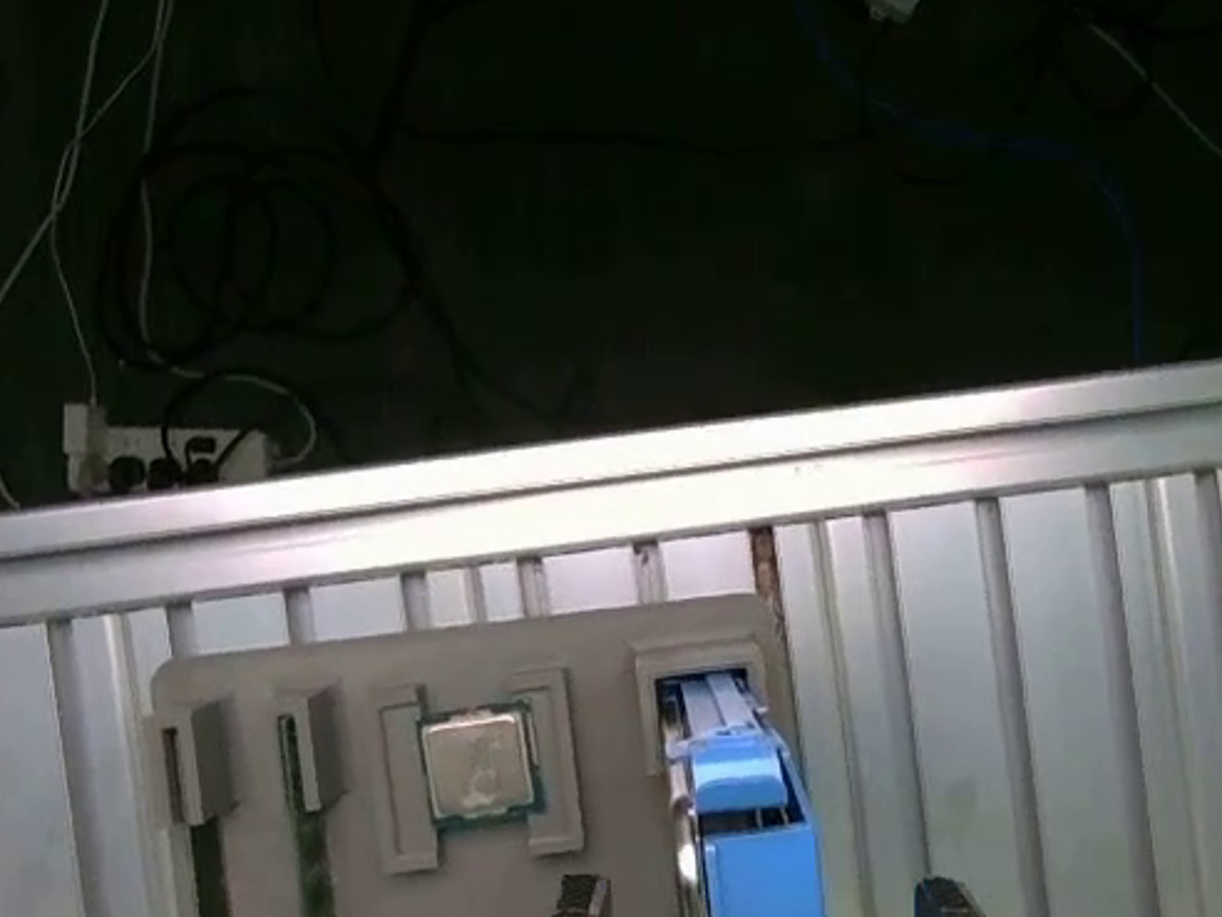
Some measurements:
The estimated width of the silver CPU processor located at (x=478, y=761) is 3.4 cm.
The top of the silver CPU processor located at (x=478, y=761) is 2.1 cm above the work surface.
